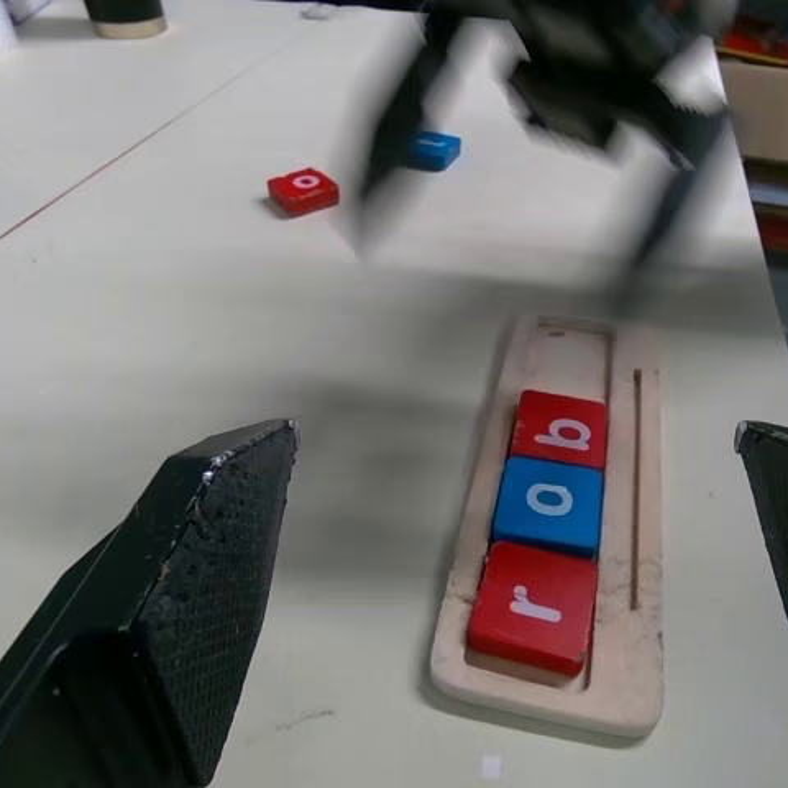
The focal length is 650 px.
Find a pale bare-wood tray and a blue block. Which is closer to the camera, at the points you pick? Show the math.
Pale bare-wood tray: at (600, 361), depth: about 26.7 cm
Blue block: at (549, 504), depth: about 20.1 cm
Comparison: 20.1 < 26.7
Closer: blue block
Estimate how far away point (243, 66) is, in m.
0.554
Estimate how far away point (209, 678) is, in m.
0.069
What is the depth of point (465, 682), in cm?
16.5
